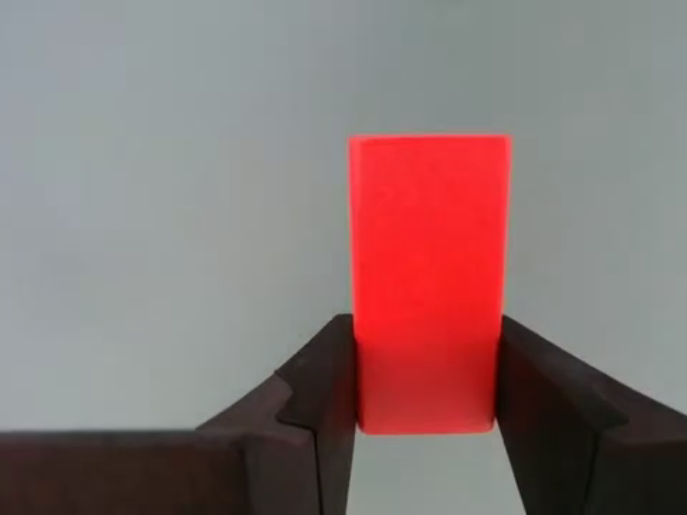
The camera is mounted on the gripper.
how far away is pixel (165, 388) from the camera in this shot
No need to be exact.
=> 7 in
I'd like the distance from the camera to pixel (7, 362). No need to be exact.
=> 7 in
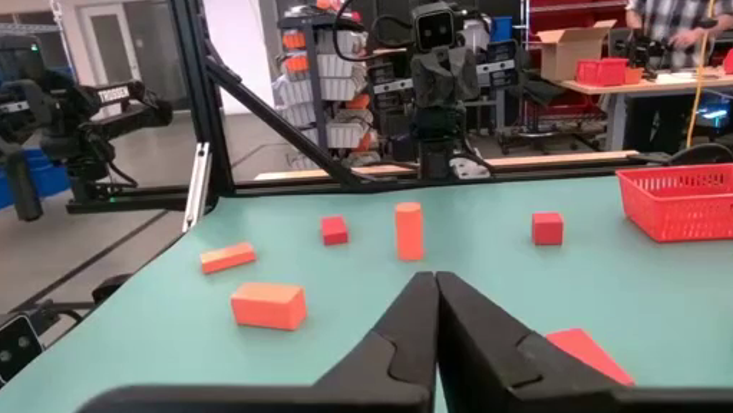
how far away is pixel (251, 359) from the camera in this shot
No need to be exact.
=> 15 in
I'd like the distance from the camera to pixel (531, 134). No need to be exact.
=> 159 in
